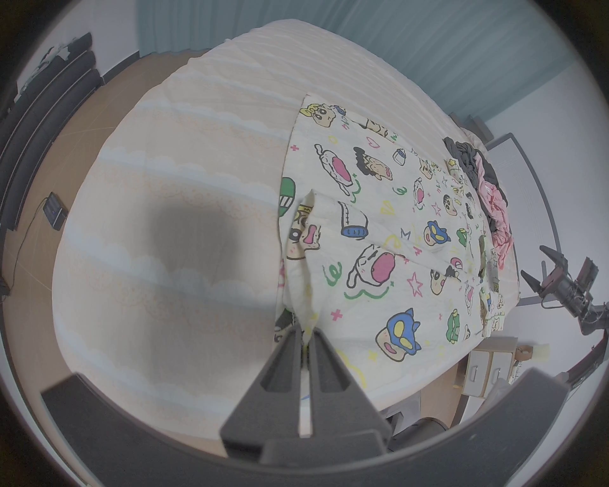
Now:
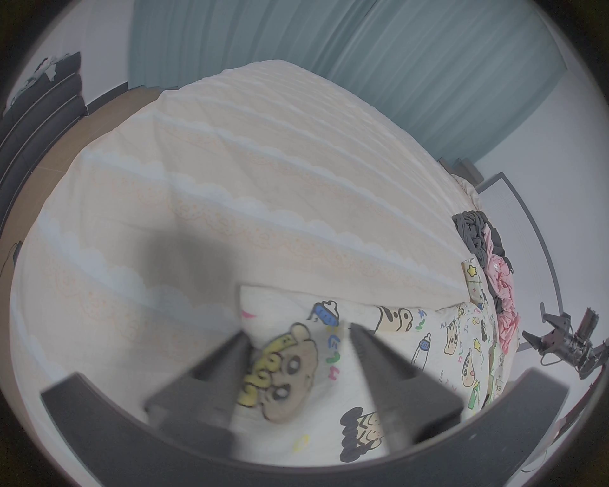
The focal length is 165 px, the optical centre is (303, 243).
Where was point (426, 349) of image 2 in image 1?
[403, 157]
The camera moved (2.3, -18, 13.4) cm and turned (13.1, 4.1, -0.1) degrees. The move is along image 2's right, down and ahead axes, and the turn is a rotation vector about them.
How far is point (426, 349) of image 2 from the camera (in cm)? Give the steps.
In image 1: (403, 157)
Lens distortion: too large to triangulate
Depth ≈ 11.5 cm
